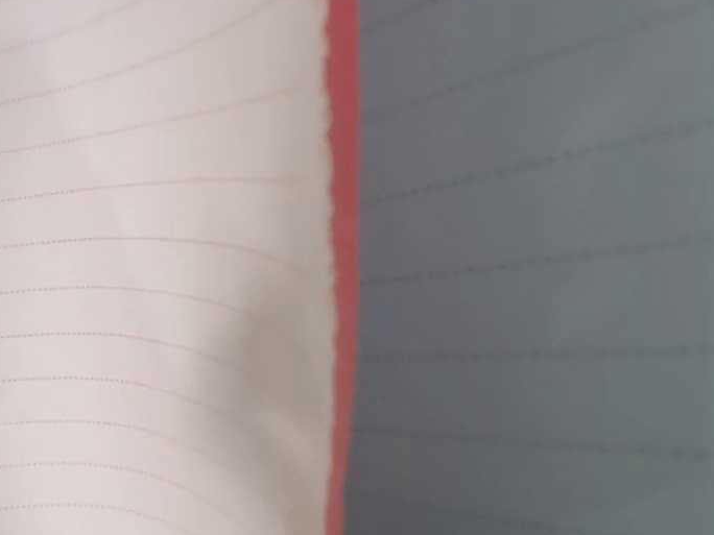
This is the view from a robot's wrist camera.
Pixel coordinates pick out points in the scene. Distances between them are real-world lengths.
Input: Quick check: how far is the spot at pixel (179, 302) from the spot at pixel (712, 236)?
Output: 6.6 cm
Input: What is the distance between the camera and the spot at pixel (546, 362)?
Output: 9.1 cm
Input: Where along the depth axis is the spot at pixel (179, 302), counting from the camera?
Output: 10.4 cm
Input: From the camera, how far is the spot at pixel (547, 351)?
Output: 9.1 cm
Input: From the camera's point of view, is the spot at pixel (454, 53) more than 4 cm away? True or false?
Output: True
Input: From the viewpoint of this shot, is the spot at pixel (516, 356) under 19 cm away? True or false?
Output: True
